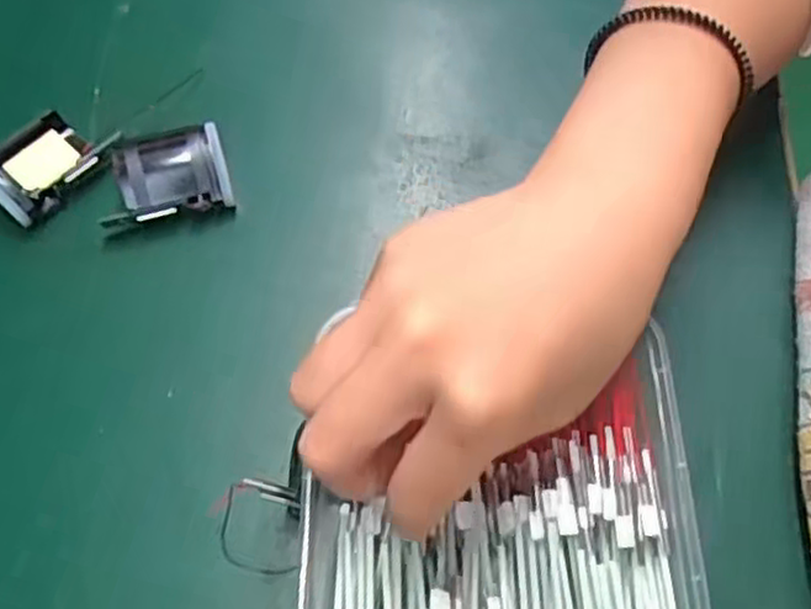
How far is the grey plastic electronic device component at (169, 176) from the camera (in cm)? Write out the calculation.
Edges: (102, 223), (234, 195)
Physical span ≈ 5.5 cm
Span in pixels = sqrt((234 - 102)^2 + (223 - 195)^2) = 135 px
Focal length ≈ 790 px
Depth = focal length * physical span / span in pixels = 790 * 5.5 / 135 = 32.2 cm
